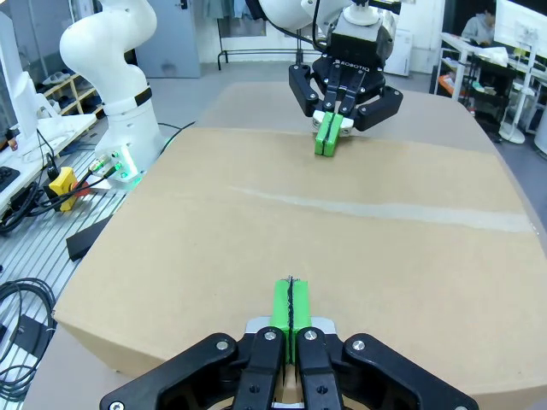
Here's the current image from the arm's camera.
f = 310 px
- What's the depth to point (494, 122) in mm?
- ~2225 mm
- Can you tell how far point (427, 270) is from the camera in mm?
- ~171 mm
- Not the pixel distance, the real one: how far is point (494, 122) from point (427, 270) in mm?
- ~2931 mm
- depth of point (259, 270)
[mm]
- ~183 mm
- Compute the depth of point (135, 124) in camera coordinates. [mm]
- ~614 mm
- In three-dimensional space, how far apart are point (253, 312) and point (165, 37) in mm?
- ~3884 mm
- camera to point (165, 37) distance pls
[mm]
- ~3129 mm
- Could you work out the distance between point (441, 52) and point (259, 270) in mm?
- ~3467 mm
